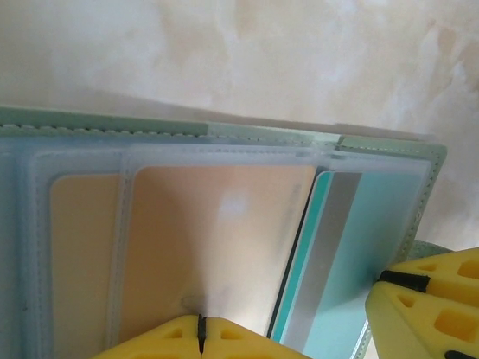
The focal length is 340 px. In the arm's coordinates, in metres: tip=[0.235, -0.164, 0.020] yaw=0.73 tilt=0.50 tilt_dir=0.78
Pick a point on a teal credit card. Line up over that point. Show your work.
Teal credit card: at (359, 216)
Spot straight below the gripper: (192, 321)
Offset right in the image ≈ 0.064 m
Offset up in the image ≈ 0.021 m
Image right, in the arm's axes = (cos(yaw), sin(yaw)) = (cos(0.73), sin(0.73)) = (0.745, 0.667)
Image up, in the arm's axes = (-sin(yaw), cos(yaw)) = (-0.667, 0.745)
Move = offset right * image right + offset up * image up = 0.064 * (0.745, 0.667) + 0.021 * (-0.667, 0.745) = (0.034, 0.058) m
Target = tip + move = (0.235, -0.164) + (0.034, 0.058) = (0.269, -0.106) m
Length of the move = sqrt(0.034^2 + 0.058^2) = 0.067 m
Lined up to begin with (within 0.02 m)? 0.067 >= 0.02, so no
